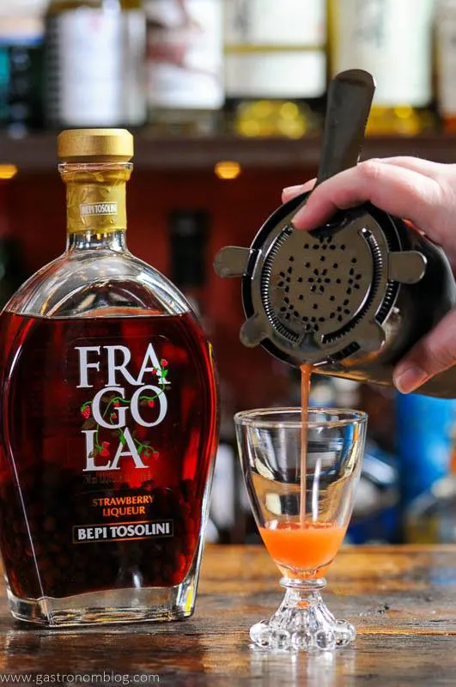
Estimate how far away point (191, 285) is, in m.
1.400
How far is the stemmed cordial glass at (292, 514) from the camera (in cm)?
83.5
